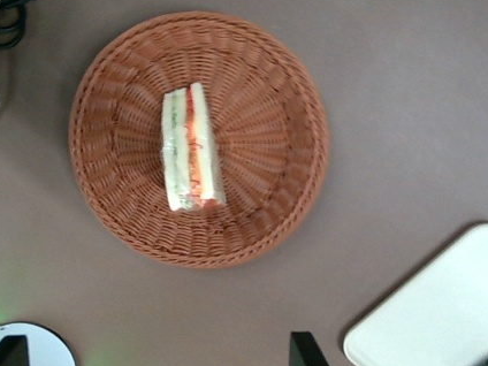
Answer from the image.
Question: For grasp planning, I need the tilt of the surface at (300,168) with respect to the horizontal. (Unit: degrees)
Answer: 61

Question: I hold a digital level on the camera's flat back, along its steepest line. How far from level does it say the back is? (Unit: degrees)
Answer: 16

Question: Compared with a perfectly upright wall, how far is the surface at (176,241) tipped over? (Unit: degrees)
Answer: 32

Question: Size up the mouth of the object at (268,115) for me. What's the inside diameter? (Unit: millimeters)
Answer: 273

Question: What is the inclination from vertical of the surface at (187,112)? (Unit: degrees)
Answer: 41

